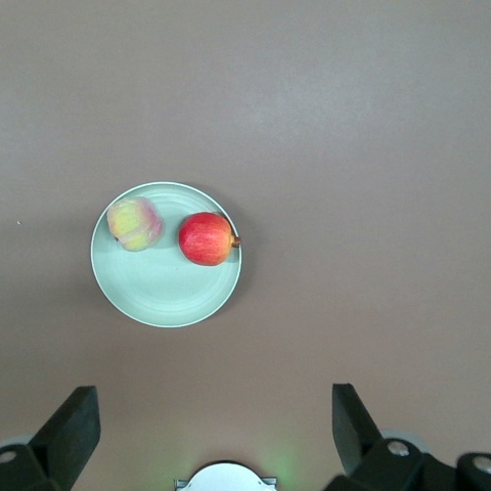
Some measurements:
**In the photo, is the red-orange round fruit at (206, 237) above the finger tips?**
yes

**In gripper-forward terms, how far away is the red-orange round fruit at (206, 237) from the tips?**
about 38.7 centimeters

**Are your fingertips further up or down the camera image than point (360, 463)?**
up

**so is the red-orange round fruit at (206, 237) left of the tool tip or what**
yes

